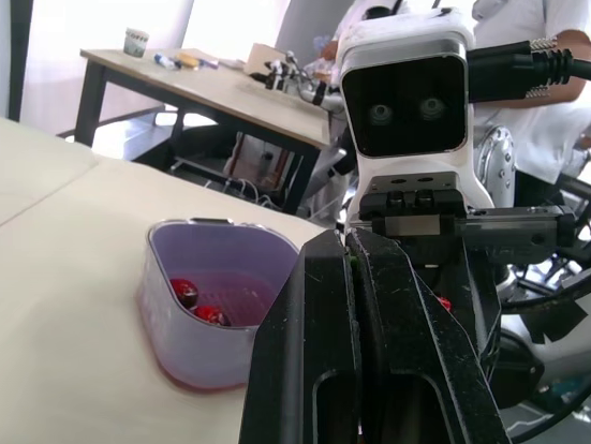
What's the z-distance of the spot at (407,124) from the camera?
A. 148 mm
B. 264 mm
A
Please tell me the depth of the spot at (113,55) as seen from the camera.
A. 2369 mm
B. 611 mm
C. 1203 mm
C
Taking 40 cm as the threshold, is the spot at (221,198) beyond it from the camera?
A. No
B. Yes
B
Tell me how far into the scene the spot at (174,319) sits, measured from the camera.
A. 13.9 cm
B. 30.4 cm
B
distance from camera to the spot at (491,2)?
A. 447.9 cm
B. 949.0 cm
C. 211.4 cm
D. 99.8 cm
D
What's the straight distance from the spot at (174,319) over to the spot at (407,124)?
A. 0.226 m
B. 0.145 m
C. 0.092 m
A
